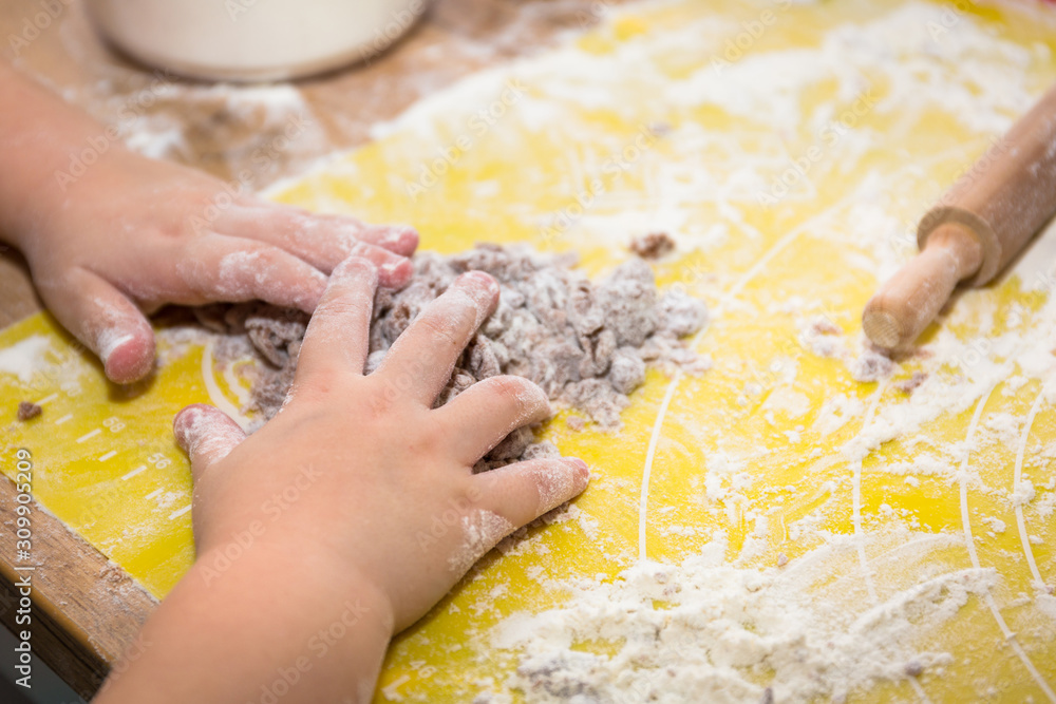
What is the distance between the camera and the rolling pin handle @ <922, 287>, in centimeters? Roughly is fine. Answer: Its depth is about 36 centimetres.
